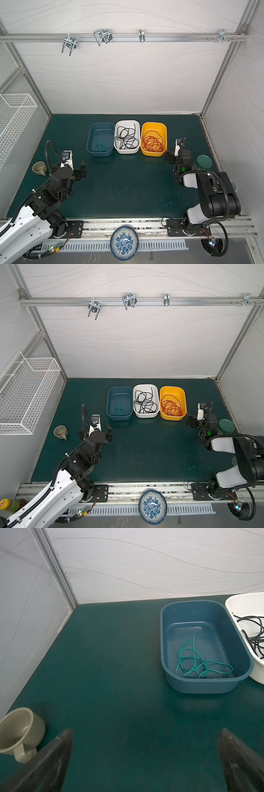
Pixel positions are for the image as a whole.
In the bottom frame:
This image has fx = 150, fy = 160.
The sideways correction needed to align the end effector with the beige cup at pixel x=15, y=731 is 23.7 centimeters left.
Moving straight along its axis, the tool tip reaches the level of the beige cup at pixel x=15, y=731 after 12.7 centimeters.
